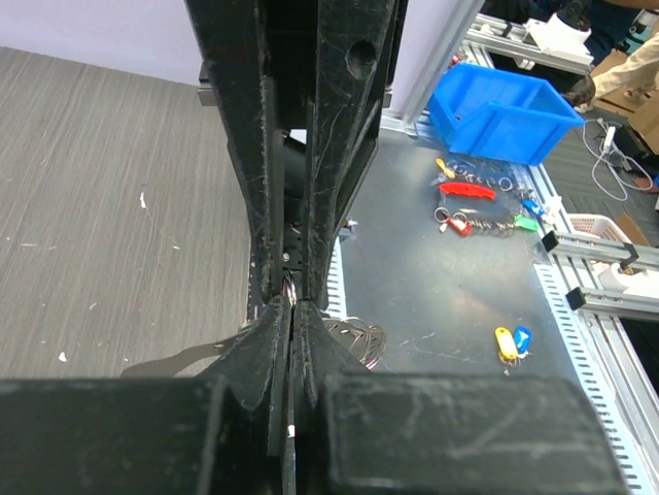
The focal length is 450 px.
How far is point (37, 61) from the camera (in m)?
0.728
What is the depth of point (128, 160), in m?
0.648
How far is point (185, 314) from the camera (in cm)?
52.6
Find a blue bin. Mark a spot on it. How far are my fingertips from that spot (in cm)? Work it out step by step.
Where the fingertips would meet: pixel (288, 303), depth ≈ 14.9 cm
Blue bin: pixel (498, 107), depth ≈ 77.2 cm
Ahead = object depth − fingertip depth = 77.2 − 14.9 = 62.3 cm
Right of the fingertips ≈ 35.6 cm
Down from the fingertips ≈ -26.6 cm
Distance = √(ahead² + right² + down²) = √(62.3² + 35.6² + (-26.6)²) = 76.5 cm
